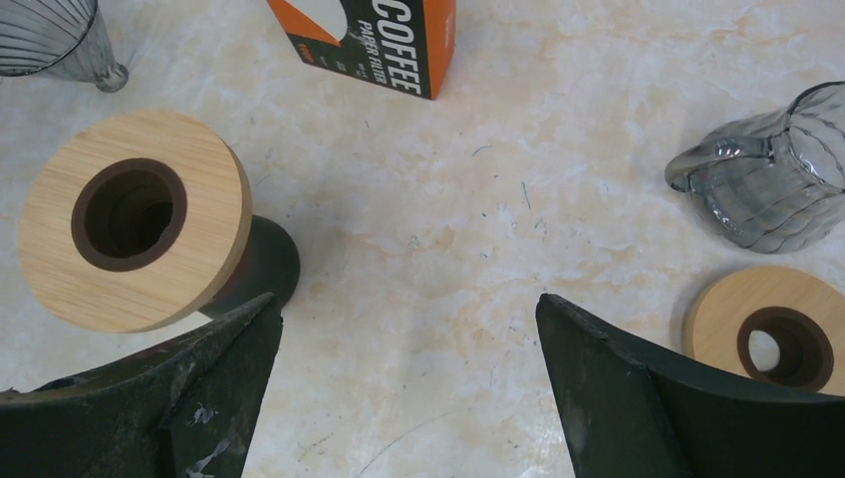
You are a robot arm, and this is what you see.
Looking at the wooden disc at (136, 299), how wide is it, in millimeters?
About 120 mm.
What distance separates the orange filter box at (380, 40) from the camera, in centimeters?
Roughly 32.3 cm from the viewpoint.
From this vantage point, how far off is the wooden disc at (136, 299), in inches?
Its depth is about 8.2 in.
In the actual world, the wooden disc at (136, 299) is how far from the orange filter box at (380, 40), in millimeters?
roughly 239 mm
